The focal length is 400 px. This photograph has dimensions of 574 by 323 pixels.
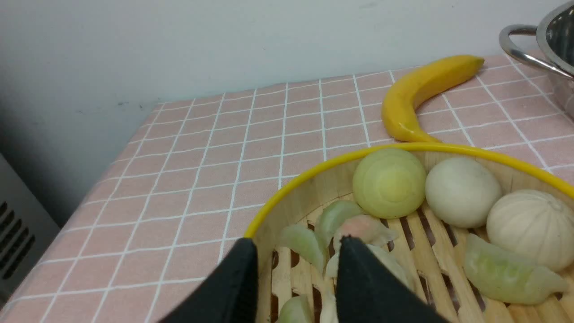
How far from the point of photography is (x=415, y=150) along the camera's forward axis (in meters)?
0.320

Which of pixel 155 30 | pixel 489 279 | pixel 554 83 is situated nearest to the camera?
pixel 489 279

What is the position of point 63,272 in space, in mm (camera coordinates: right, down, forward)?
(-188, 89, 340)

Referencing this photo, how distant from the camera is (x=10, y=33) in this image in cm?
54.7

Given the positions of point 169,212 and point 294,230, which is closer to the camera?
point 294,230

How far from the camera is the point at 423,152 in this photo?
0.320 m

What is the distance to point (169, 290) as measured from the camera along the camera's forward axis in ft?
1.004

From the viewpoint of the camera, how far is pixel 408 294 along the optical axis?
84 millimetres

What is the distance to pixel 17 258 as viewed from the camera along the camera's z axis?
20.78 inches

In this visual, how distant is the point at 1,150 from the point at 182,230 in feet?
1.670

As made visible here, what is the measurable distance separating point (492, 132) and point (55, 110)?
1.972 feet

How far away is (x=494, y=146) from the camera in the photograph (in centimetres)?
37.6

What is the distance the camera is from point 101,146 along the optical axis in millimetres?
663

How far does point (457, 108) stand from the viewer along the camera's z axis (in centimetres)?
43.8

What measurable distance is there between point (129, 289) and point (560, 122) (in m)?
0.411

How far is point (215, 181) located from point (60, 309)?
17.0cm

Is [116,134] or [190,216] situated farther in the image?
[116,134]

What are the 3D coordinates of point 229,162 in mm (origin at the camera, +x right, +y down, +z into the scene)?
(-64, -5, 433)

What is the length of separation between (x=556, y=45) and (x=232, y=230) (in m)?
0.352

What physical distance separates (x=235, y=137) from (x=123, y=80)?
0.226m

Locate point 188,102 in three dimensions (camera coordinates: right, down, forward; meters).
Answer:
(-0.142, -0.091, 0.573)

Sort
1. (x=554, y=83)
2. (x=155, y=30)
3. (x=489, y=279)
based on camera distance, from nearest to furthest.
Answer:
(x=489, y=279) < (x=554, y=83) < (x=155, y=30)

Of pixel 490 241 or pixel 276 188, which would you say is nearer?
pixel 490 241
